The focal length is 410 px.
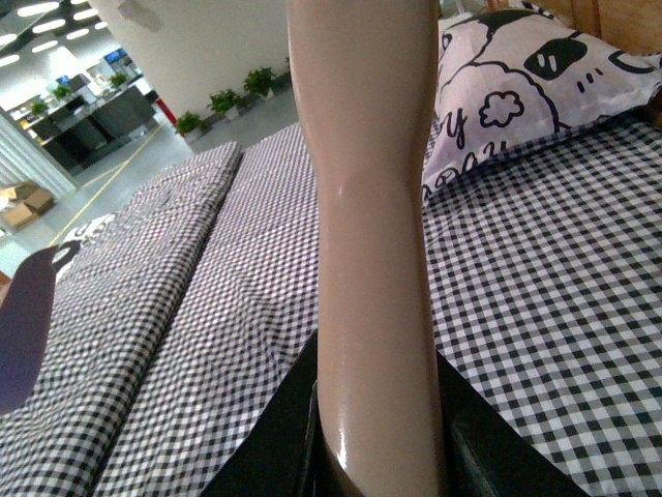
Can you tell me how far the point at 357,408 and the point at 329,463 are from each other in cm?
1.1

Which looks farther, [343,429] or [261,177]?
[261,177]

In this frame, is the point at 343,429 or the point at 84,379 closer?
the point at 343,429

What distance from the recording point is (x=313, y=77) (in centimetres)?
10.1

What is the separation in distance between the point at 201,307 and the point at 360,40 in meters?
0.93

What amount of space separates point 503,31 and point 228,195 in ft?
3.23

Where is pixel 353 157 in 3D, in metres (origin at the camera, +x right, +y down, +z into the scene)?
(0.005, -0.021, 0.092)

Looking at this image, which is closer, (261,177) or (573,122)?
(573,122)

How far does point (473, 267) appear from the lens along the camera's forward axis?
0.62 metres

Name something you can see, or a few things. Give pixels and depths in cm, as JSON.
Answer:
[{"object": "long beige handle", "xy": [367, 207], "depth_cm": 8.6}]

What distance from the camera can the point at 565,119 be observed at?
669mm

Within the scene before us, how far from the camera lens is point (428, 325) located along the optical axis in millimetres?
79

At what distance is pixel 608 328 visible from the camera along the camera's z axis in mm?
460

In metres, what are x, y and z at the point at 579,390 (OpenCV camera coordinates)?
(0.260, 0.144, 0.427)

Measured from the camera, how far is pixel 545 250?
0.58m

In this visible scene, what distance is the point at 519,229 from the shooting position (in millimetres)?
629

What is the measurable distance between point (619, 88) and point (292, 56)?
0.71 metres

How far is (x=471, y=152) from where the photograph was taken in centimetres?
70.9
